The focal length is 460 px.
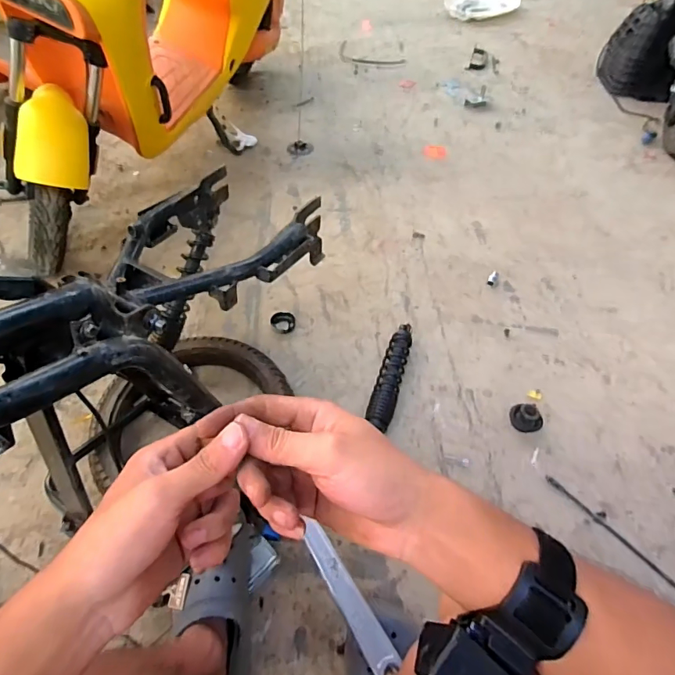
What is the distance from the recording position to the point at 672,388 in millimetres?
976

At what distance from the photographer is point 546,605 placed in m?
0.260

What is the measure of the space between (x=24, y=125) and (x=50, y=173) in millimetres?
99

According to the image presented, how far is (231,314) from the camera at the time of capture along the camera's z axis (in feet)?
3.360

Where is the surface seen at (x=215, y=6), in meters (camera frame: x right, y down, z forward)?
(-0.338, -0.907, 1.207)

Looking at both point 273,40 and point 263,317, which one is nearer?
point 263,317

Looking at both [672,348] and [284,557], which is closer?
[284,557]

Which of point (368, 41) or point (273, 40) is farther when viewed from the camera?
point (368, 41)

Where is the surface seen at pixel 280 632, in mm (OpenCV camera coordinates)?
(-85, 414, 659)

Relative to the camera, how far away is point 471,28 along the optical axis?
7.032 feet

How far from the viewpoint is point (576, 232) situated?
1273 mm

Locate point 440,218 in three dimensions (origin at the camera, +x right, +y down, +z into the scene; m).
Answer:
(0.268, -0.322, 1.275)

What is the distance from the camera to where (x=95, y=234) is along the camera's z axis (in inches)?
45.39

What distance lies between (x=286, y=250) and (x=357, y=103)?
1279 mm

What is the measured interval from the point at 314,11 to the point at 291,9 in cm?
14.4

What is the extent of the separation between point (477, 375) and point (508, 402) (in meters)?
0.077

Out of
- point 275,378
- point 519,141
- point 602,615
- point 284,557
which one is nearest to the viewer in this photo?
point 602,615

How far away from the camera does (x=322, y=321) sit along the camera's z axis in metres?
1.024

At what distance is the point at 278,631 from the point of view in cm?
66.0

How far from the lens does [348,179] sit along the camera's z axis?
135.0 cm

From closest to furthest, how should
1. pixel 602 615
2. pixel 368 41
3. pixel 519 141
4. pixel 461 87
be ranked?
pixel 602 615 → pixel 519 141 → pixel 461 87 → pixel 368 41

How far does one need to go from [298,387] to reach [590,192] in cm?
103.9

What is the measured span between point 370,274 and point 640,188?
0.863m
